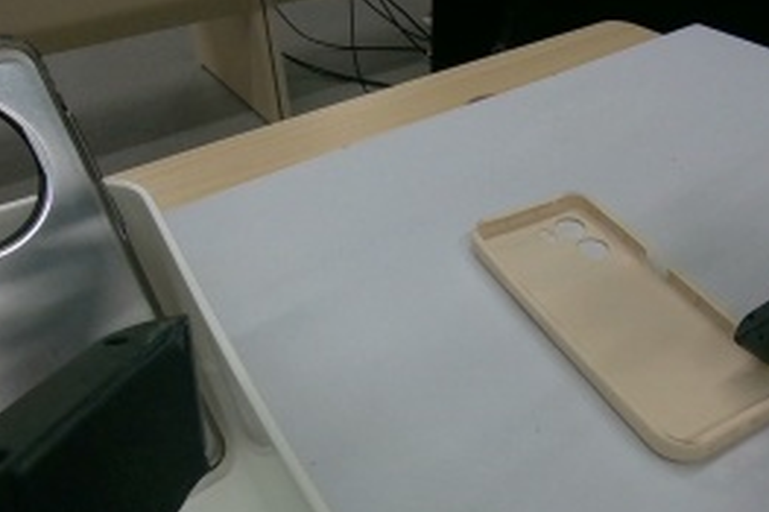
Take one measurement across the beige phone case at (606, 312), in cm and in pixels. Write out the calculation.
True size: about 17.1 cm
Endpoints: (495, 219), (751, 432)
Size in pixels = sqrt((751 - 495)^2 + (432 - 219)^2) = 333 px
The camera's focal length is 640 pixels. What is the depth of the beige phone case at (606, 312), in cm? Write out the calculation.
Depth = focal length * true size / size in pixels = 640 * 17.1 / 333 = 32.9 cm
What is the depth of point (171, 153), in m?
1.70
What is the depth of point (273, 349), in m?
0.29
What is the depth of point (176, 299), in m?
0.23
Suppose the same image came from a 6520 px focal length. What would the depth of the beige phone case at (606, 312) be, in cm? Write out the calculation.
Depth = focal length * true size / size in pixels = 6520 * 17.1 / 333 = 334.8 cm
